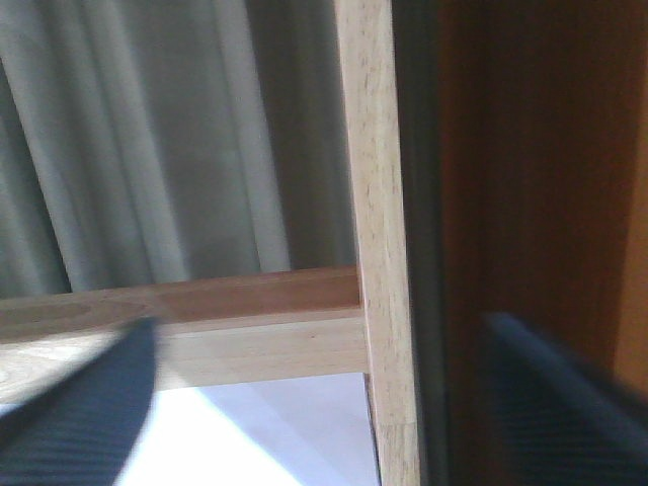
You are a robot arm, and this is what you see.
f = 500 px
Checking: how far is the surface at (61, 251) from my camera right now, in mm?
615

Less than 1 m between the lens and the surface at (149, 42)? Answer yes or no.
yes

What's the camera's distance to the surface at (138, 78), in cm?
57.3

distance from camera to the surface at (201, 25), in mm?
565

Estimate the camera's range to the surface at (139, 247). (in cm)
63.7

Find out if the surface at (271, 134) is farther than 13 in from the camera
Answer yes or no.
yes

